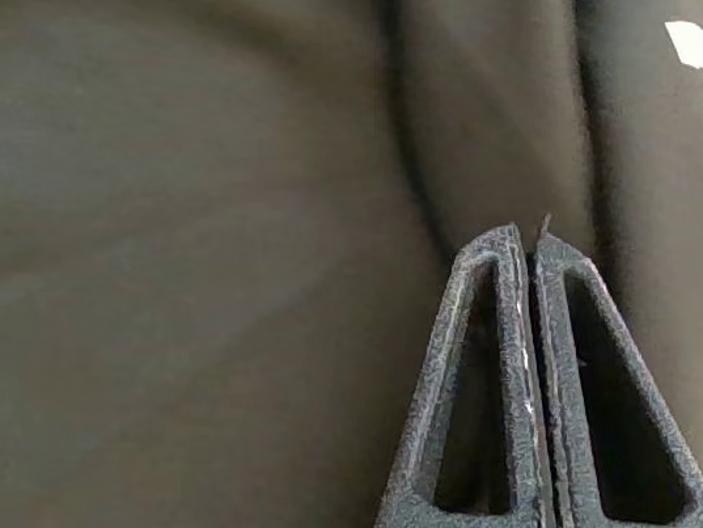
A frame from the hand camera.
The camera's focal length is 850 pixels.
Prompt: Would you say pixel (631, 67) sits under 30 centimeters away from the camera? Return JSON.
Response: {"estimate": true}

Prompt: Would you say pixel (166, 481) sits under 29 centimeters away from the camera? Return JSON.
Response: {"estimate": true}

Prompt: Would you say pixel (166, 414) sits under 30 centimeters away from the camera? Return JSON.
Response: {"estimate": true}

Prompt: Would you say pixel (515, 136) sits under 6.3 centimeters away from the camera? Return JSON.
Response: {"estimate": false}

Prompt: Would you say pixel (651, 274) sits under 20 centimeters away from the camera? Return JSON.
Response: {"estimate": true}

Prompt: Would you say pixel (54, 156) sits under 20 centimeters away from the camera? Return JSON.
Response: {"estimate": true}

